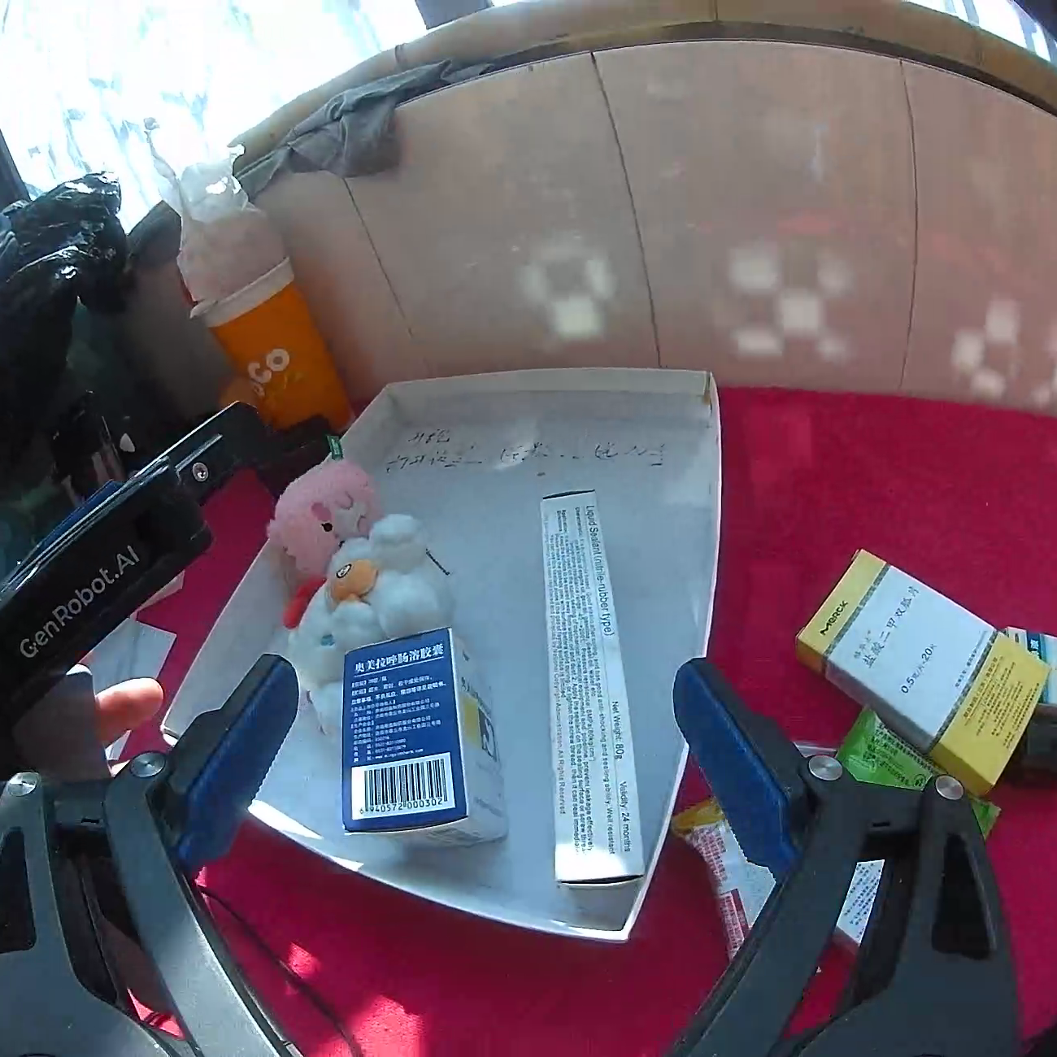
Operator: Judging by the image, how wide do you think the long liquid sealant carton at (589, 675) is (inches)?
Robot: Something like 1.1 in.
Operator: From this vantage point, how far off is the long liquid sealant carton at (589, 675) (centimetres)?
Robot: Maybe 17.7 cm.
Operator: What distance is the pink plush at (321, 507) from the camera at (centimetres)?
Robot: The depth is 28.7 cm.
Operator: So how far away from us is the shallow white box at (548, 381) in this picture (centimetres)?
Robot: Estimated at 33.8 cm.
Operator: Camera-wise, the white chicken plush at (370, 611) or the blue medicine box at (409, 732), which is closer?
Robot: The blue medicine box, it seems.
